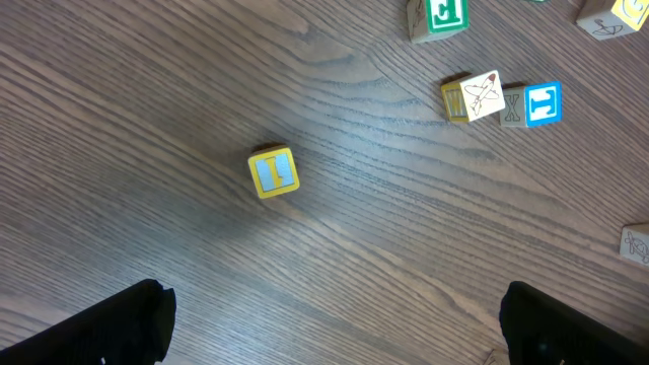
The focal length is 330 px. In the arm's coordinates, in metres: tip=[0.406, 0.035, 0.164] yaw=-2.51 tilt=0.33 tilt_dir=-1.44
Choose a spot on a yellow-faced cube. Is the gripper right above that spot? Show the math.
Yellow-faced cube: at (271, 163)
Spot straight below the gripper: (290, 190)
Offset right in the picture ≈ -0.015 m
Offset up in the picture ≈ 0.026 m
Picture right, in the arm's axes = (cos(yaw), sin(yaw)) = (cos(-2.51), sin(-2.51)) = (-0.807, -0.590)
Picture up, in the arm's axes = (-sin(yaw), cos(yaw)) = (0.590, -0.807)
Move = offset right * picture right + offset up * picture up = -0.015 * (-0.807, -0.590) + 0.026 * (0.590, -0.807) = (0.027, -0.012) m
New position = tip + move = (0.406, 0.035) + (0.027, -0.012) = (0.433, 0.023) m
Distance to move = sqrt(0.027^2 + (-0.012)^2) = 0.030 m
Lined up (within 0.02 m)? 0.030 >= 0.02, so no
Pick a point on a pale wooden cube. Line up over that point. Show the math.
Pale wooden cube: at (634, 242)
Spot straight below the gripper: (290, 190)
Offset right in the picture ≈ 0.317 m
Offset up in the picture ≈ -0.053 m
Picture right, in the arm's axes = (cos(yaw), sin(yaw)) = (cos(-2.51), sin(-2.51)) = (-0.807, -0.590)
Picture up, in the arm's axes = (-sin(yaw), cos(yaw)) = (0.590, -0.807)
Move = offset right * picture right + offset up * picture up = 0.317 * (-0.807, -0.590) + (-0.053) * (0.590, -0.807) = (-0.287, -0.144) m
New position = tip + move = (0.406, 0.035) + (-0.287, -0.144) = (0.119, -0.109) m
Distance to move = sqrt((-0.287)^2 + (-0.144)^2) = 0.321 m
Lined up already (within 0.02 m)? 0.321 >= 0.02, so no
